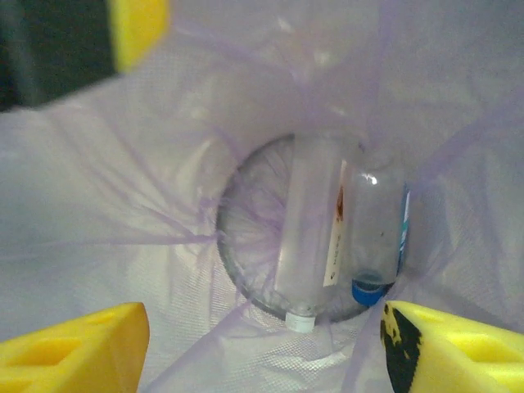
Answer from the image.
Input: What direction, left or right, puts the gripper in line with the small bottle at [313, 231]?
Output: right
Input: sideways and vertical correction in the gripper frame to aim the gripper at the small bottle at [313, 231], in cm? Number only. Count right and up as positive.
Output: 5, -10
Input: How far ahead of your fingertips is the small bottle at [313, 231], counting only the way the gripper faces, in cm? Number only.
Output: 21
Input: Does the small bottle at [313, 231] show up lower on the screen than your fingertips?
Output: no
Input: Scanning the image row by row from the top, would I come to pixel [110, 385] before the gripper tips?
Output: no
